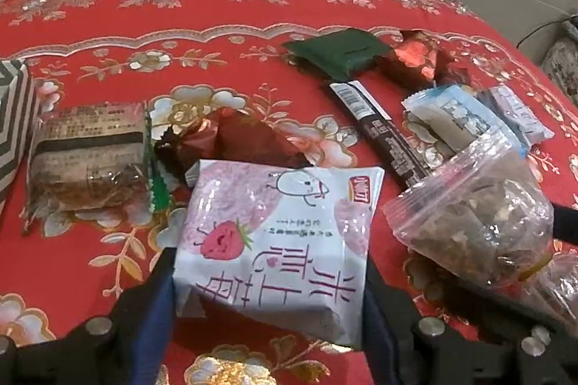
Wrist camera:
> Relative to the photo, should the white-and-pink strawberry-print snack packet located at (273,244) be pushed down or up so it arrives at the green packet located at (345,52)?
up
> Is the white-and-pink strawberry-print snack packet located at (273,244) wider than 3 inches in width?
No
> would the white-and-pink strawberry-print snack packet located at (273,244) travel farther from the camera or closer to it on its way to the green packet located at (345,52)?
farther
